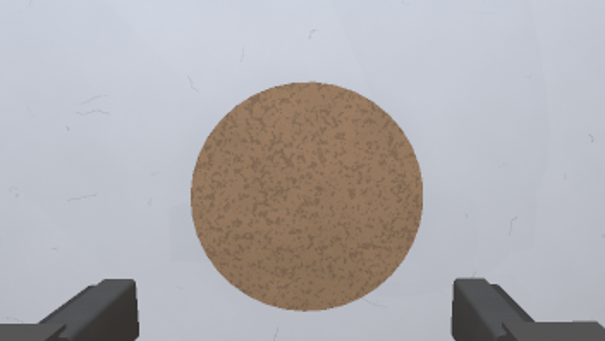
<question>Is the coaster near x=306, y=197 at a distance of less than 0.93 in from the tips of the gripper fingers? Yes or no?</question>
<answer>no</answer>
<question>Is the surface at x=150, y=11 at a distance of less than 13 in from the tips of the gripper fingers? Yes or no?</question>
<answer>yes</answer>
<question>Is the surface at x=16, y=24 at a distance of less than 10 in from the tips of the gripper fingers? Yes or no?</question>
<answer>yes</answer>
